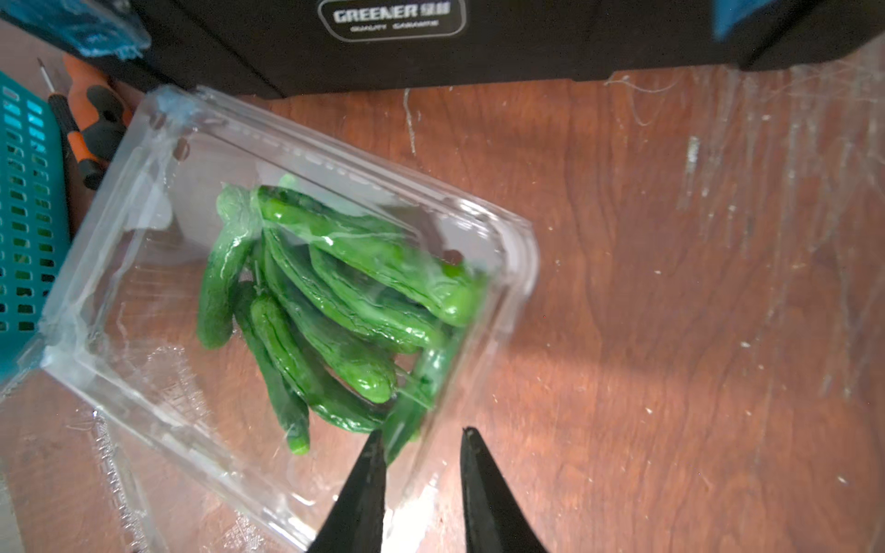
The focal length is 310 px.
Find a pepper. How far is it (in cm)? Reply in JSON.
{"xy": [290, 408], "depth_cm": 14.6}
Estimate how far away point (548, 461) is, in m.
0.145
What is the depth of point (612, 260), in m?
0.146
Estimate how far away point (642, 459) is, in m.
0.137
